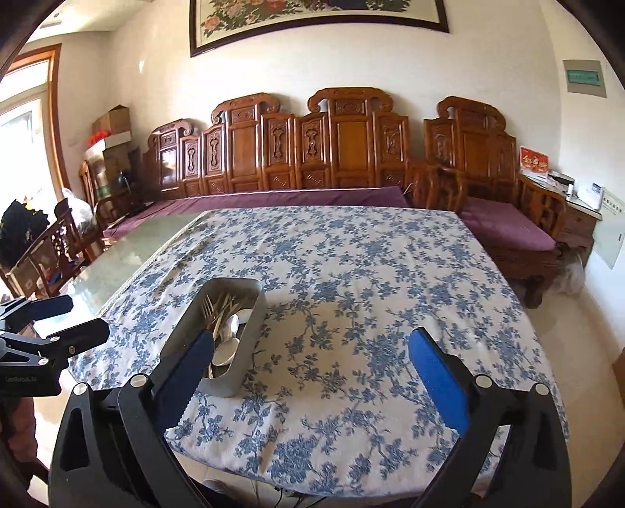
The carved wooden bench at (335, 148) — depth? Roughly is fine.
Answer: I'd estimate 53 in.
